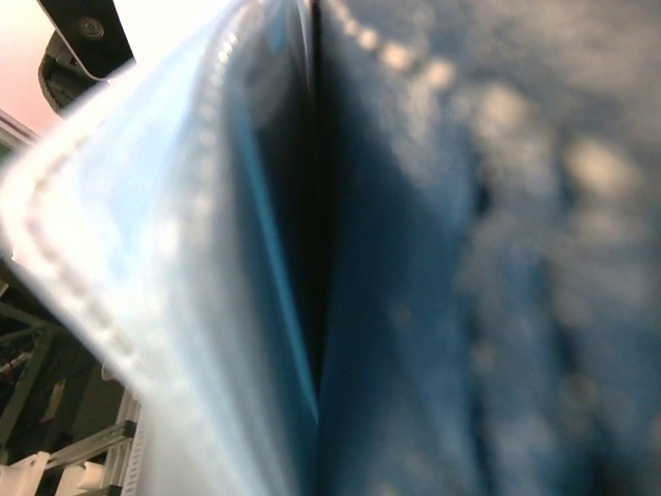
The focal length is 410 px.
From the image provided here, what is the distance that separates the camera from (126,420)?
0.810 meters

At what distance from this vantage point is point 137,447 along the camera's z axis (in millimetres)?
752

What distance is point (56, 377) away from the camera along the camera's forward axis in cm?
312.2

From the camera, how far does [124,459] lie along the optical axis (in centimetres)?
75.6

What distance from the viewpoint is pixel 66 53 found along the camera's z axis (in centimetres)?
22.7

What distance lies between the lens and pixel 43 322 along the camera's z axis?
3310mm

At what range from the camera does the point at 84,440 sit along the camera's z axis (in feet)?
2.788

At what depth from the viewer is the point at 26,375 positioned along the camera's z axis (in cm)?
295.3

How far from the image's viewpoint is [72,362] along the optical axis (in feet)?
10.284
